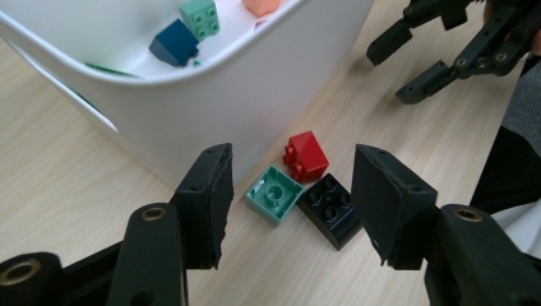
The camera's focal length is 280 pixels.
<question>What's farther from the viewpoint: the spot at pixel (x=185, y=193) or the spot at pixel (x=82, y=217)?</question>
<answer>spot at pixel (x=82, y=217)</answer>
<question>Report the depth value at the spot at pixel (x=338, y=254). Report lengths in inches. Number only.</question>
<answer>8.1</answer>
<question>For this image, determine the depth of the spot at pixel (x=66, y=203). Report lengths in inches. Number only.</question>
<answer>8.4</answer>
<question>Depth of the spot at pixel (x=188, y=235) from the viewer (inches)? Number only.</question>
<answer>3.0</answer>
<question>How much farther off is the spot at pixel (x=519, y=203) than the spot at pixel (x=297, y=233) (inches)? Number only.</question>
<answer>3.3</answer>
